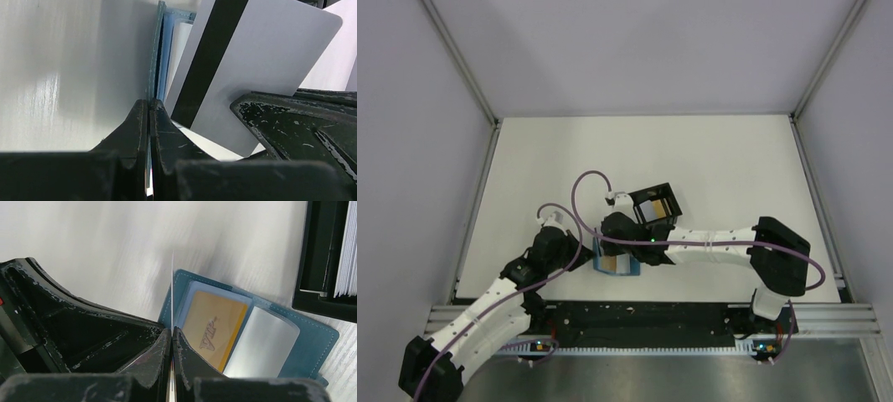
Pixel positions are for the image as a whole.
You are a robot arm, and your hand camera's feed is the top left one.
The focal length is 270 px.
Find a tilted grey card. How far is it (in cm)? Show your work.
Pixel: (262, 50)
Endpoints: (185, 46), (297, 88)
Apparent span = √((297 - 185)² + (88 - 46)²) = 120 px
True span ≈ 5.5 cm
Depth = focal length × true span / apparent span = 270 × 5.5 / 120 = 12.4 cm
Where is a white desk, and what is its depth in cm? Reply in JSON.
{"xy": [27, 43], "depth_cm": 14.5}
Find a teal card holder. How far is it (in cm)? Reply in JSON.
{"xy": [160, 54], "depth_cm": 14.0}
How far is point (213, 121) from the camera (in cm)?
14.5
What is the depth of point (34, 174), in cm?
3.2
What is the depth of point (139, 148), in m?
0.081
